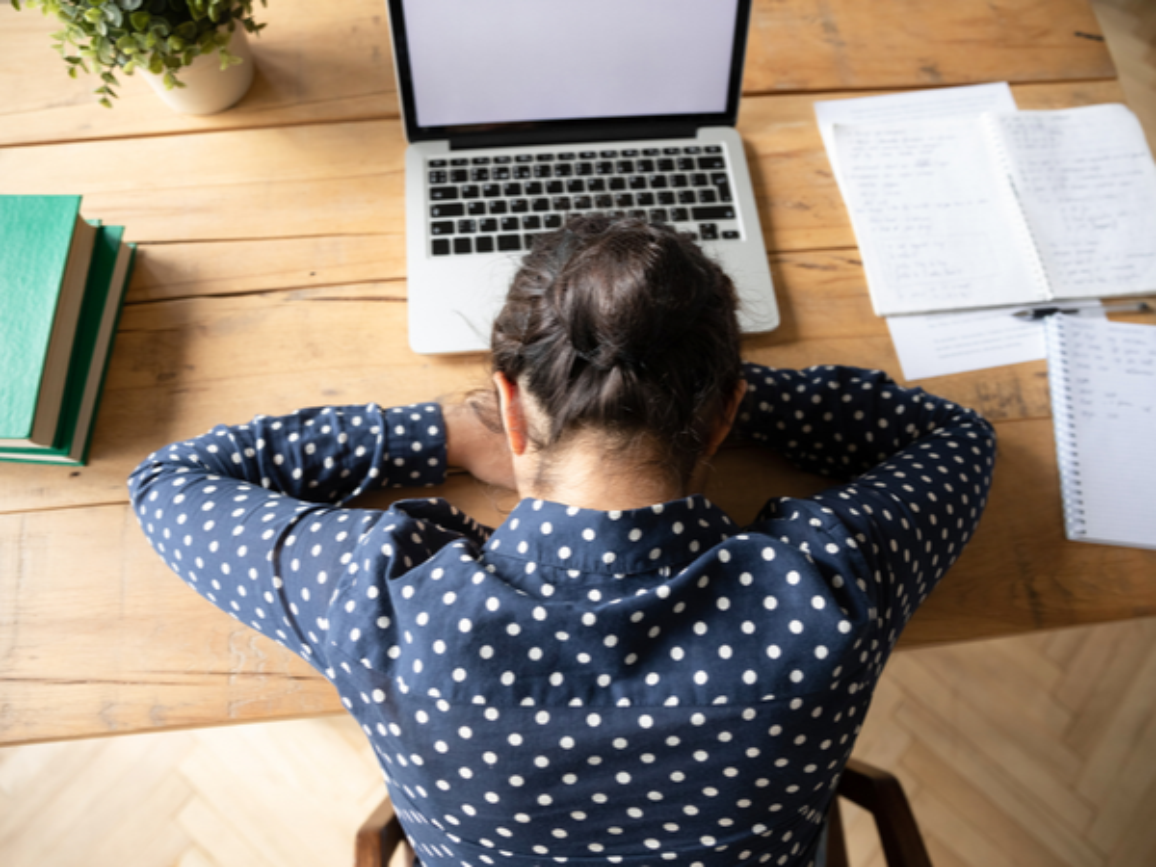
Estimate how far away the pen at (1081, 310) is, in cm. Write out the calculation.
Opposite edges: (1012, 314), (1149, 305)
Real size parallel to the image plane: about 15.7 cm
Apparent size = sqrt((1149 - 1012)^2 + (314 - 305)^2) = 137 px
Focal length: about 800 px
Depth = focal length * real size / apparent size = 800 * 15.7 / 137 = 91.7 cm
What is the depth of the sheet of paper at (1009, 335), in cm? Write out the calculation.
Opposite edges: (890, 333), (1105, 315)
Real size parallel to the image plane: about 24.4 cm
Apparent size = sqrt((1105 - 890)^2 + (333 - 315)^2) = 216 px
Depth = focal length * real size / apparent size = 800 * 24.4 / 216 = 90.4 cm
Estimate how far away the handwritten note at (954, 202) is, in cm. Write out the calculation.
Opposite edges: (913, 121), (964, 308)
Real size parallel to the image plane: about 23.2 cm
Apparent size = sqrt((964 - 913)^2 + (308 - 121)^2) = 194 px
Depth = focal length * real size / apparent size = 800 * 23.2 / 194 = 95.7 cm
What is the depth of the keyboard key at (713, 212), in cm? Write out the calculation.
Opposite edges: (692, 213), (734, 212)
Real size parallel to the image plane: about 5.0 cm
Apparent size = sqrt((734 - 692)^2 + (213 - 212)^2) = 42 px
Depth = focal length * real size / apparent size = 800 * 5.0 / 42 = 95.2 cm
